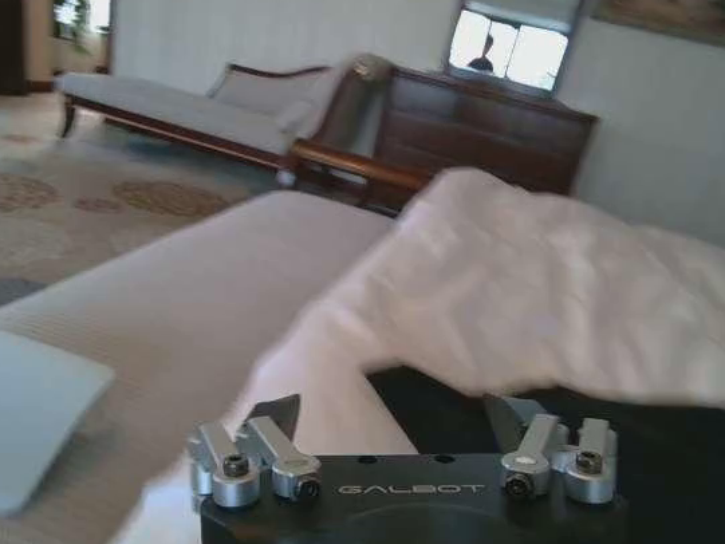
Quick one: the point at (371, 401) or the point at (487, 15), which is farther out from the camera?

The point at (487, 15).

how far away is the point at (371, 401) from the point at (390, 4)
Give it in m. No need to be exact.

3.4 metres.

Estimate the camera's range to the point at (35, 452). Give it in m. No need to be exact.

0.5 metres.

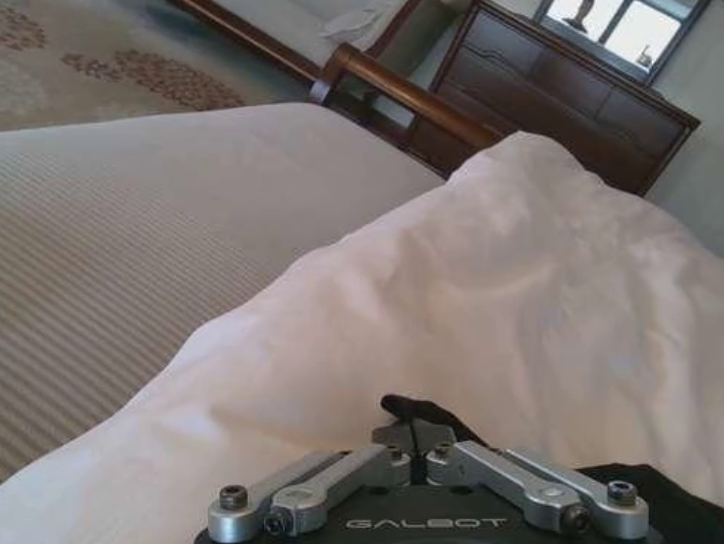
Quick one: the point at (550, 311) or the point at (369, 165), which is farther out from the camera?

The point at (369, 165).

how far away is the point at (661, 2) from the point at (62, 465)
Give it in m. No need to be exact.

3.4 metres.

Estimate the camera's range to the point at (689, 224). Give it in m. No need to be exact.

3.1 metres.

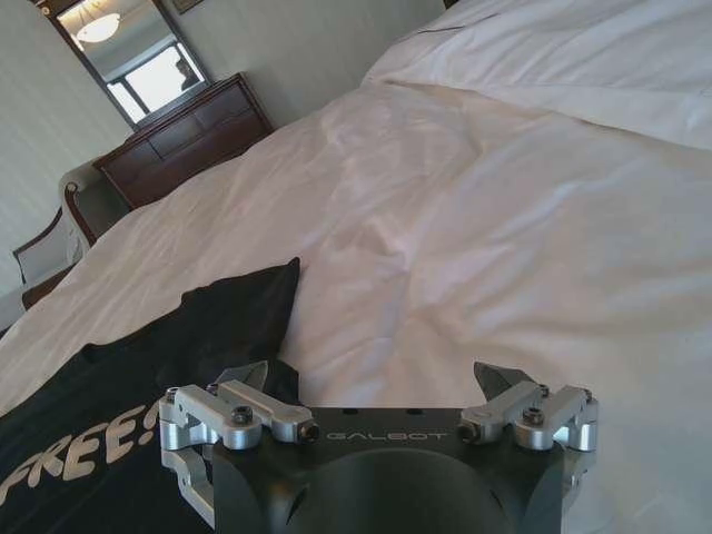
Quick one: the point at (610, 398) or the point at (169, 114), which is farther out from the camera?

The point at (169, 114).

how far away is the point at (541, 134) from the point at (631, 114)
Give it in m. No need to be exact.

0.1 metres.

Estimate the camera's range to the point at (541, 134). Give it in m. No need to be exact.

0.5 metres.

